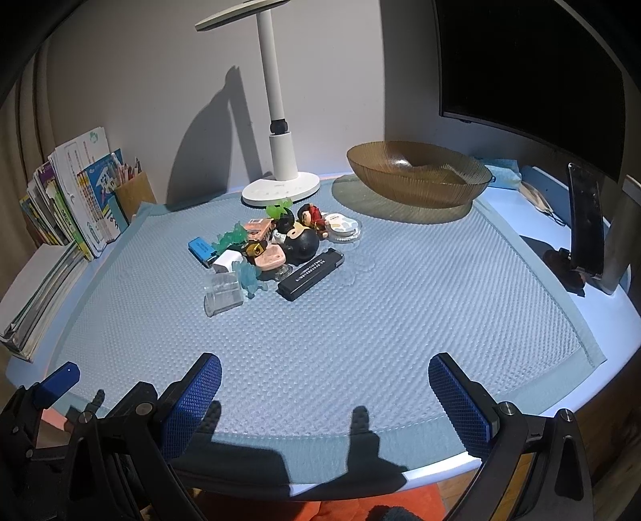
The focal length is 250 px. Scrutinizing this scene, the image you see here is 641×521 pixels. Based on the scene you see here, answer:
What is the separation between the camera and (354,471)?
0.427 ft

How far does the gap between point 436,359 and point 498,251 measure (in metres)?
0.281

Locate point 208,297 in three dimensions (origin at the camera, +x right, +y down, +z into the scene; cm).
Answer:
(-13.2, 1.6, 26.4)

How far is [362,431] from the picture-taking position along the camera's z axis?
0.497 ft

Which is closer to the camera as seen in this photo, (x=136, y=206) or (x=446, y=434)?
(x=446, y=434)

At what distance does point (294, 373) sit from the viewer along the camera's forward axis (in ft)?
0.629

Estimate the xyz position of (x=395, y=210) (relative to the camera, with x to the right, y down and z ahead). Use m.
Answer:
(0.117, -0.119, 0.378)

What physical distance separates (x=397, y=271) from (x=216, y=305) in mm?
206

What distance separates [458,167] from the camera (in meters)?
0.430

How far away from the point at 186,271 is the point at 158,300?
0.060 metres

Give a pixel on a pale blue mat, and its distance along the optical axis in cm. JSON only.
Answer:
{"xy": [361, 321], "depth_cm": 22.6}

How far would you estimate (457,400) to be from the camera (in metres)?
0.076

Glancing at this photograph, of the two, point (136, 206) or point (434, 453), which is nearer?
point (434, 453)

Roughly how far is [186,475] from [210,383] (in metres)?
0.119

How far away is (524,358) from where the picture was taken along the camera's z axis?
6.62 inches

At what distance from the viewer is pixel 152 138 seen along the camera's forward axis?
421 millimetres

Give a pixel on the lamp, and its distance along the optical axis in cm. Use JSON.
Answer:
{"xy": [281, 160], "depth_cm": 44.6}

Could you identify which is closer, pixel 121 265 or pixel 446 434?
pixel 446 434

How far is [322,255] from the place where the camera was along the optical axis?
0.283 m
